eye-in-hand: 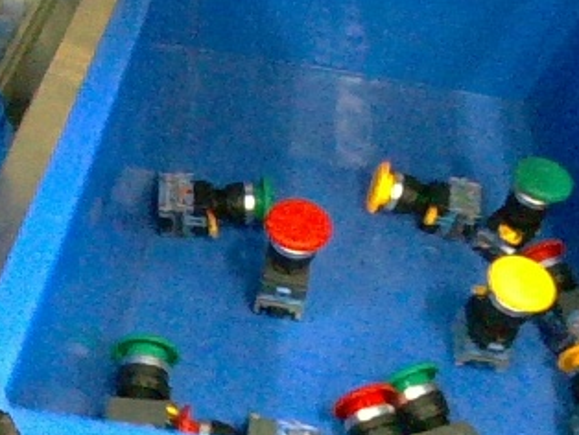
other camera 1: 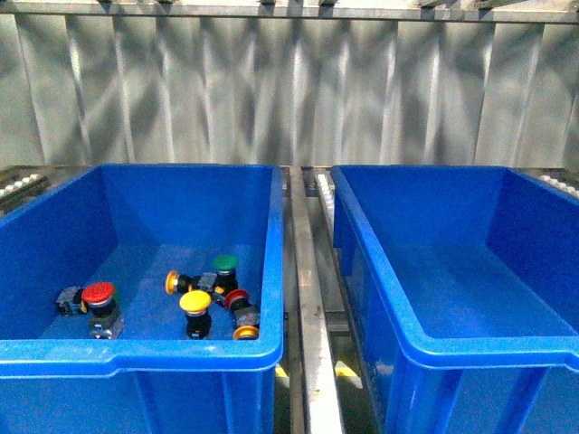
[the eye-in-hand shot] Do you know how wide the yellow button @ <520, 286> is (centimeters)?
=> Approx. 4.0 centimetres
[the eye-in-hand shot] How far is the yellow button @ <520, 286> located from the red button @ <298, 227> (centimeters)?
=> Approx. 13.0 centimetres
